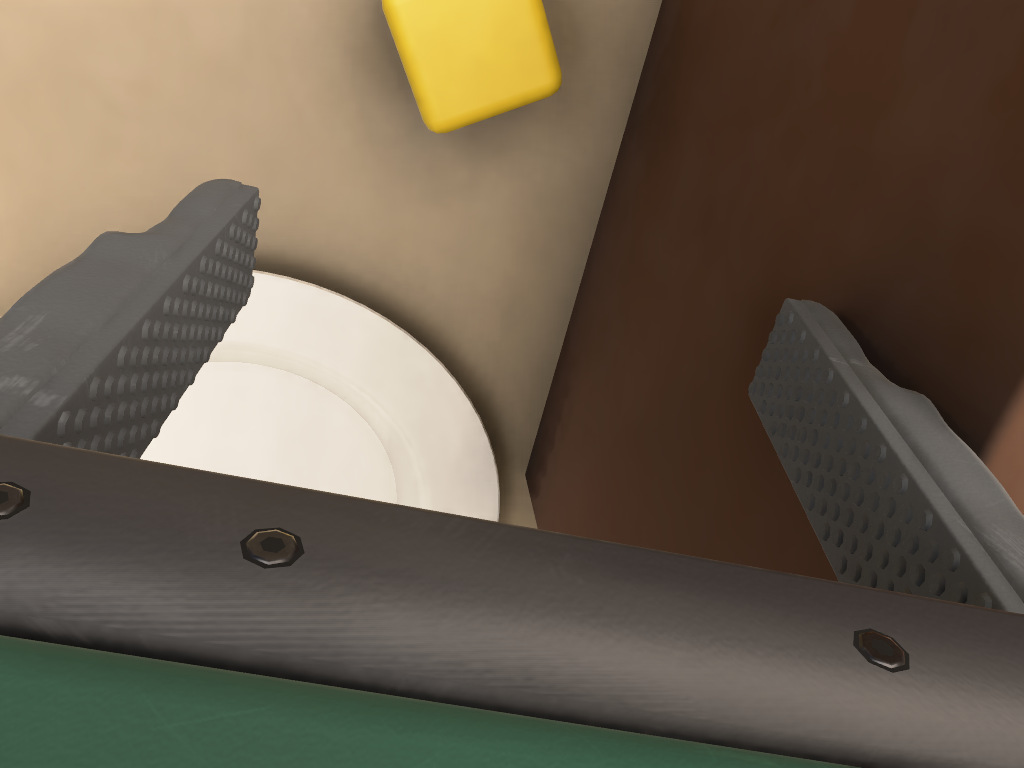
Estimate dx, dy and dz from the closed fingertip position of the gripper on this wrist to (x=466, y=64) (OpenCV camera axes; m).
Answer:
(-0.016, -0.082, 0.092)

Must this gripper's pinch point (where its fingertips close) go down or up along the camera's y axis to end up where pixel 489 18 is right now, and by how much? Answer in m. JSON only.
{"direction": "up", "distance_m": 0.094}

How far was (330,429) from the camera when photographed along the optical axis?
393mm

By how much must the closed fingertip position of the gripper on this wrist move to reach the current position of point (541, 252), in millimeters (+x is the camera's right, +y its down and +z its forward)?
(11, -37, 185)

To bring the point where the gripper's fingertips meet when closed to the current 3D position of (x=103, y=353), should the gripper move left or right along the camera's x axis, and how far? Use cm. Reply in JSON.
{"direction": "left", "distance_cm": 5.2}

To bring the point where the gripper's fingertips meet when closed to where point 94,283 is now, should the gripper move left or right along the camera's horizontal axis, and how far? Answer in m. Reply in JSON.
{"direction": "left", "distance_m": 0.059}

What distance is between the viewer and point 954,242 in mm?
153

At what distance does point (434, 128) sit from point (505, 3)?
44 mm

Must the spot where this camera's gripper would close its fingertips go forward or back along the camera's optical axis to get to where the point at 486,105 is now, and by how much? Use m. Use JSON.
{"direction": "forward", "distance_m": 0.099}

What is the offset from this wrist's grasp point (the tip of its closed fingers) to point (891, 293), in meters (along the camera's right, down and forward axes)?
(0.071, 0.001, -0.017)

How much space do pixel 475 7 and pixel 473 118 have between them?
34 millimetres

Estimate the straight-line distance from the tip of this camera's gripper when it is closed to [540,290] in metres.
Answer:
0.20

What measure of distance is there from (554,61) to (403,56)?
0.05 m

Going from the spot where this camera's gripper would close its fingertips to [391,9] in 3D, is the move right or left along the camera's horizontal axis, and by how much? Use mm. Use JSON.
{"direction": "left", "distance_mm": 38}

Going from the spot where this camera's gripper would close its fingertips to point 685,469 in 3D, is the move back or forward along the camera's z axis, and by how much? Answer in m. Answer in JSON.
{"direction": "forward", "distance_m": 0.062}

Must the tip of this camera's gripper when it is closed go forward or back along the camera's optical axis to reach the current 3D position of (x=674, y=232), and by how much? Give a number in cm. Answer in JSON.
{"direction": "forward", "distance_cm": 9.5}

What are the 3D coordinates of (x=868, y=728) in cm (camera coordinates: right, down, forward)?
(2.6, 2.5, 6.5)

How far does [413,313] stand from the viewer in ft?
1.23

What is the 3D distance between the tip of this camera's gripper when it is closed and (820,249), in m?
0.07

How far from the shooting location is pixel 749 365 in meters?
0.22
